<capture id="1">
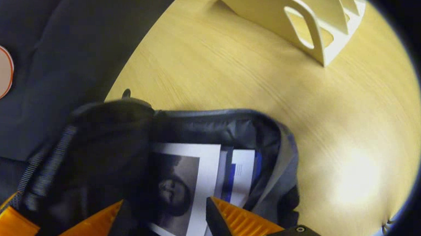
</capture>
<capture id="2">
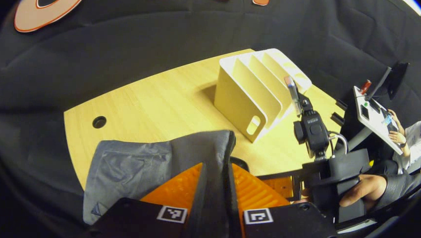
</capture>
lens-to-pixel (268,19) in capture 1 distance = 9.0 inches
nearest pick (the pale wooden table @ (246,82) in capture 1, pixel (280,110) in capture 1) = pixel (280,110) in capture 1
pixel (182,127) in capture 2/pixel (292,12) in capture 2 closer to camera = pixel (182,127) in capture 2
